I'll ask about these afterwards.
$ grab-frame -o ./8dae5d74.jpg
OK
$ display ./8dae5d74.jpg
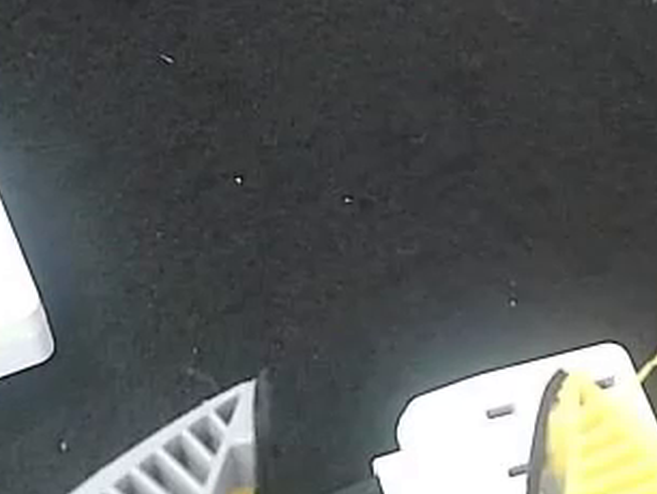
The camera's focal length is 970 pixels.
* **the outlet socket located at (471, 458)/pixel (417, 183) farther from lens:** pixel (417, 183)
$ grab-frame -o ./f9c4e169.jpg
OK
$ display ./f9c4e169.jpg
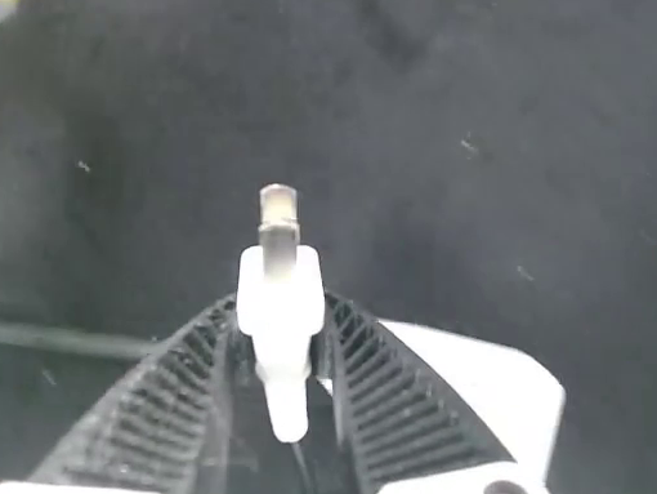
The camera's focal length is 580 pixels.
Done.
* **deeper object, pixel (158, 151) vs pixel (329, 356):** pixel (158, 151)
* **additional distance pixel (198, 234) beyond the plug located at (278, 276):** 41 millimeters
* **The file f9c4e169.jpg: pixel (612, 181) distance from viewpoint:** 161 millimeters
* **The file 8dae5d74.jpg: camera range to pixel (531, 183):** 254 millimeters
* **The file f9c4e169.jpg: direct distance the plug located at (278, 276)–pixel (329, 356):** 19 millimeters
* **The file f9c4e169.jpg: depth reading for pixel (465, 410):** 92 millimeters
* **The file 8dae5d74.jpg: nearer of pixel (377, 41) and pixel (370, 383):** pixel (370, 383)
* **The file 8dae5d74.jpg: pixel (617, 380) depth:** 196 millimeters
